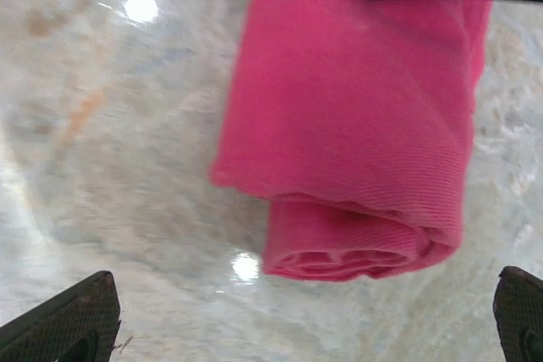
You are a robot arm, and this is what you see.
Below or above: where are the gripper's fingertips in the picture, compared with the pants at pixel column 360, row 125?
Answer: Below.
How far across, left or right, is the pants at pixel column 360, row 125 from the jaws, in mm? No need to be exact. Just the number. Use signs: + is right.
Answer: 20
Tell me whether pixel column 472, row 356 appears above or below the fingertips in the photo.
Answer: Below.
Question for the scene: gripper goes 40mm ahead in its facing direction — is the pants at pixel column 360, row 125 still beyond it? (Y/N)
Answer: Y.
